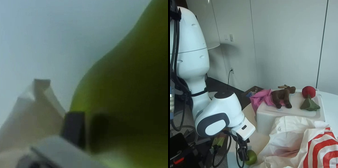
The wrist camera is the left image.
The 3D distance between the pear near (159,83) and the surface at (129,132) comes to 2.3 centimeters.
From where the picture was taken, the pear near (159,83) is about 15.7 centimeters away.
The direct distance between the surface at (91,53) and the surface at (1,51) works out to 4.5 centimeters.
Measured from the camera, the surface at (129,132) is 15.1 centimeters away.
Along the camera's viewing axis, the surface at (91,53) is 21.0 centimeters out.
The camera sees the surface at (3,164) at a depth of 17.6 centimeters.
